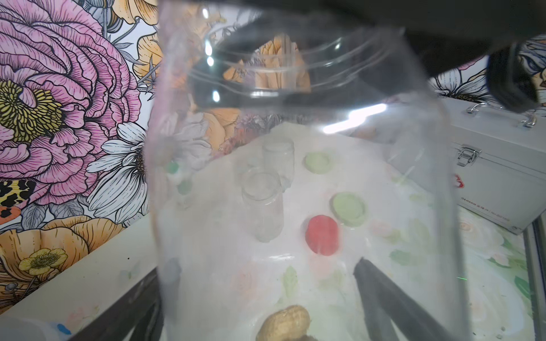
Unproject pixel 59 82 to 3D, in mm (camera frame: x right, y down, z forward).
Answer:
(-363, -134, 333)

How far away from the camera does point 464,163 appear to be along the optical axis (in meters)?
0.40

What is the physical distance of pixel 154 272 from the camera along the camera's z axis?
0.09 meters

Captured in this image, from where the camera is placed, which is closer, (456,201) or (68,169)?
(68,169)

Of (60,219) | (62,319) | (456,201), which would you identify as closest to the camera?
(62,319)

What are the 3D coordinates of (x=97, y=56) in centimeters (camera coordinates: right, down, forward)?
(-31.9, -19.1, 36.0)

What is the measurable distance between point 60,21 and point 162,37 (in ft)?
0.49

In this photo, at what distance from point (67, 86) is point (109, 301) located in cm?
37.7

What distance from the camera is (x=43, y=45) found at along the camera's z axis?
12.16 inches

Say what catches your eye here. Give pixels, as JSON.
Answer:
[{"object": "moldy peanuts", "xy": [285, 321]}]

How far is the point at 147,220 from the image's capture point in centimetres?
49.8

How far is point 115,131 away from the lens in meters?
0.42

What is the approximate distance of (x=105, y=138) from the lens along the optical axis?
40.5 centimetres

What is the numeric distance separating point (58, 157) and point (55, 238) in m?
0.16

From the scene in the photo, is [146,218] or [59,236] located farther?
[146,218]

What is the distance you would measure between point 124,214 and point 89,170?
13.2 centimetres

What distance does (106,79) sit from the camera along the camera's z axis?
14.94 inches

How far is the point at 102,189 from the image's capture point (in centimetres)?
42.7
